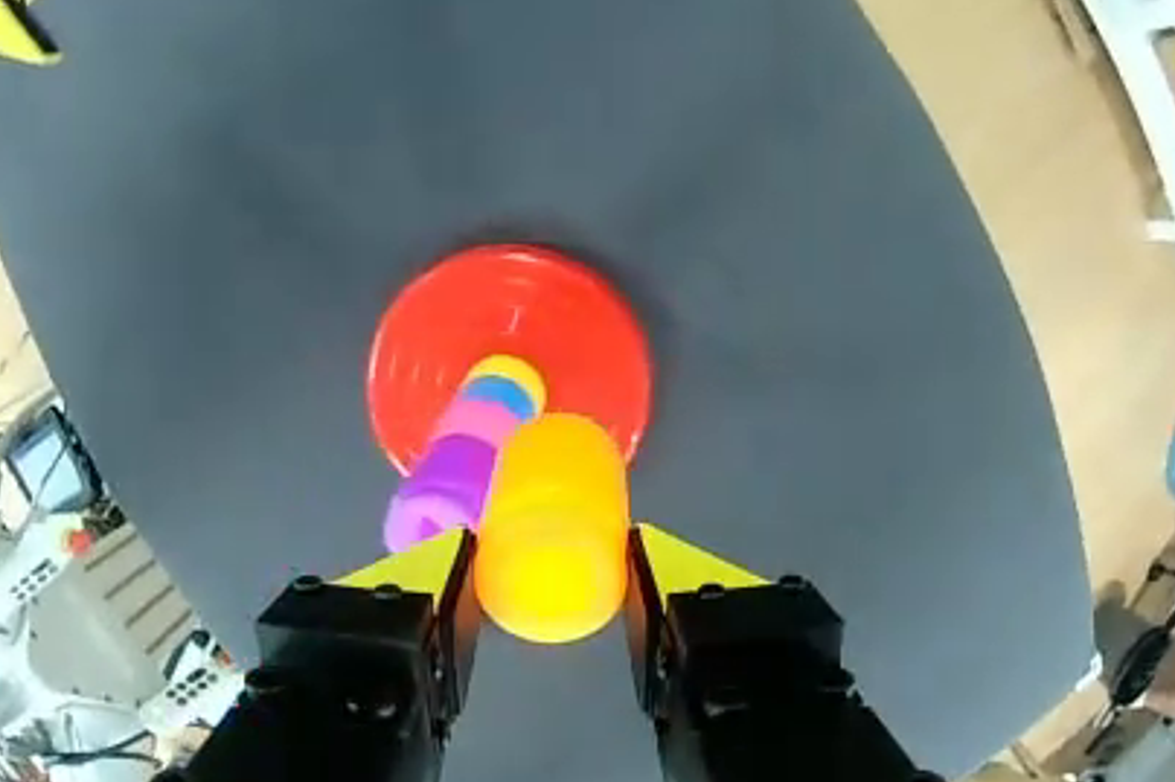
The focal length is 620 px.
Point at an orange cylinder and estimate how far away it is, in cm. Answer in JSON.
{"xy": [554, 533], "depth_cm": 11.0}
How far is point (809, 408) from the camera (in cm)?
38.0
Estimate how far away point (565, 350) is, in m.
0.349
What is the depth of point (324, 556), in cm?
39.0
